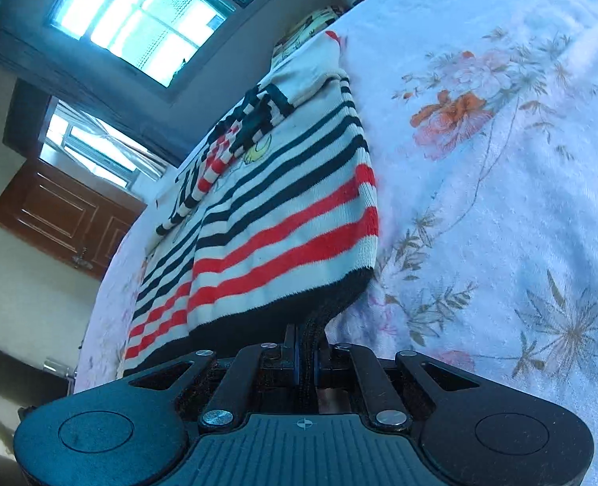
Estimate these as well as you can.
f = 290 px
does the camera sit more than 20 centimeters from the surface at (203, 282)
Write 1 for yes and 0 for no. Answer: 1
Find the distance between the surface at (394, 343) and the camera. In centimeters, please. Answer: 13.6
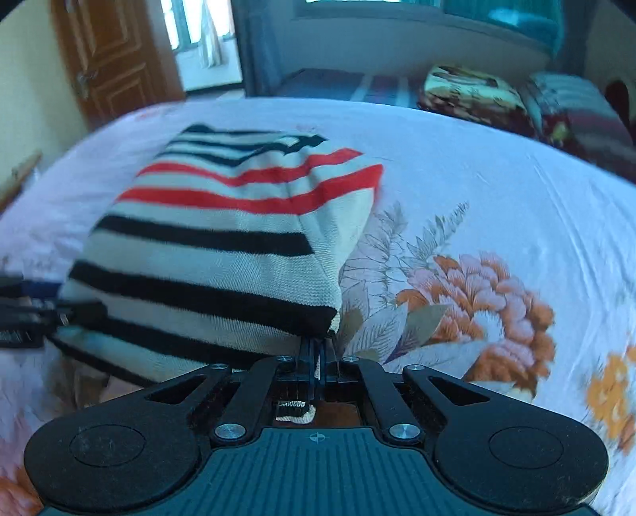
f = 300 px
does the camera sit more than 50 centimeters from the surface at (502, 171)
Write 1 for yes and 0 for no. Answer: 0
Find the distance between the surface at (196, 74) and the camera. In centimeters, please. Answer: 267.9
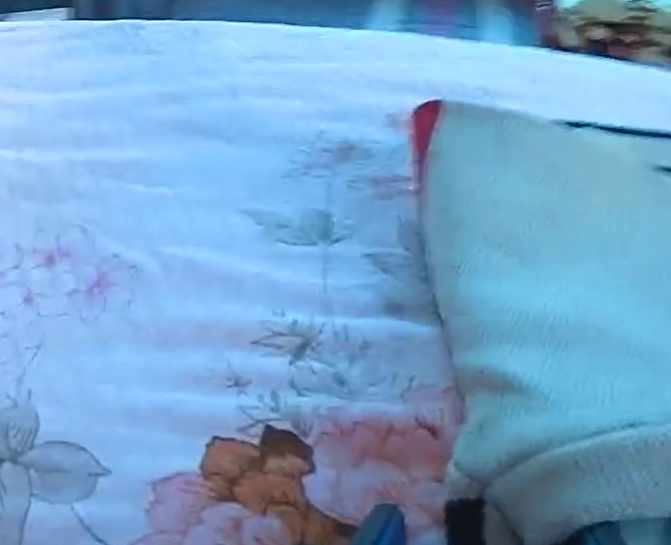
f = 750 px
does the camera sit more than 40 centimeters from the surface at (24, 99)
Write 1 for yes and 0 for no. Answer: 0
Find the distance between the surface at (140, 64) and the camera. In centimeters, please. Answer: 37.8
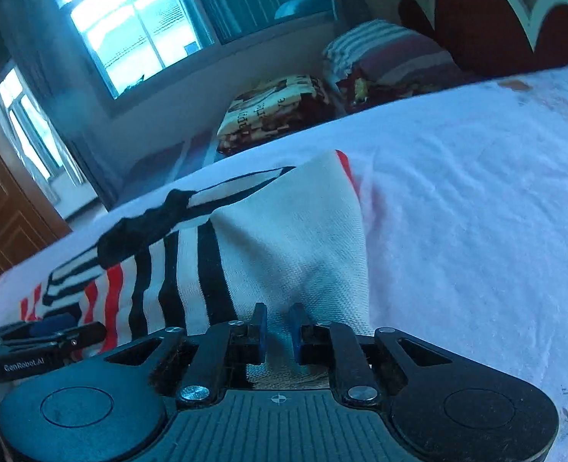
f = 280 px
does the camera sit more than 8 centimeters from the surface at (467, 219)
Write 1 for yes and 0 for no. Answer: 1
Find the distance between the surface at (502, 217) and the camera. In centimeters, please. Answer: 16.5
